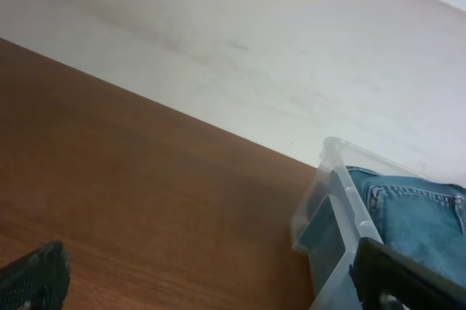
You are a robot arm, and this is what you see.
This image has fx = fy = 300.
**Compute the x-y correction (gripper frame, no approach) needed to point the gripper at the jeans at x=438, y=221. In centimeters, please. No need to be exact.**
It's 24 cm to the right and 13 cm down in the gripper's frame.

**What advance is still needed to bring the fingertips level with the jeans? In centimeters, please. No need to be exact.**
Close to 17 cm.

